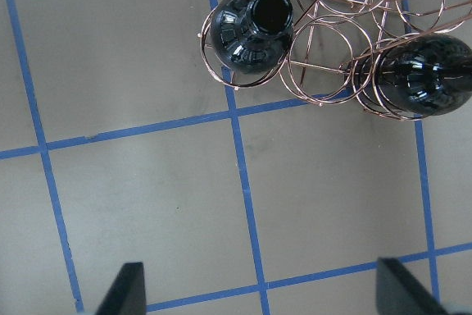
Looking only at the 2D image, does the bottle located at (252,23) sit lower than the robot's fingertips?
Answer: no
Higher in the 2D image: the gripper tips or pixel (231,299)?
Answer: the gripper tips
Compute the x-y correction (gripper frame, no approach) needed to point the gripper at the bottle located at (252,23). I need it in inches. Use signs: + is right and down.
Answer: [0.1, -4.4]
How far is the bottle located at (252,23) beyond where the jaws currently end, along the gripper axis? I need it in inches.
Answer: 3.1
